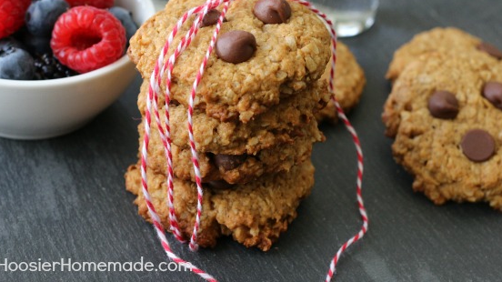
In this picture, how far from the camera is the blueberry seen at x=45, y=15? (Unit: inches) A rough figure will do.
It's 16 in away.
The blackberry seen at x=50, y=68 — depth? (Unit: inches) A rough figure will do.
Looks like 16 in.
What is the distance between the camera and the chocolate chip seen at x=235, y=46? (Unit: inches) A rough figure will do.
14 in.
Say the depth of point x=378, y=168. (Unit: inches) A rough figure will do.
17 in, roughly.
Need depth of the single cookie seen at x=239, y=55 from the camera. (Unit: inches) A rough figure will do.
It's roughly 14 in from the lens.
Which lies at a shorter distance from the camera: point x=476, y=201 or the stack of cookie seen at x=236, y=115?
I'd say the stack of cookie seen at x=236, y=115.
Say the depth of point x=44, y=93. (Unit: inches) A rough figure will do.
Somewhere near 16 in.
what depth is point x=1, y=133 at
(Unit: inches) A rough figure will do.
17 in.
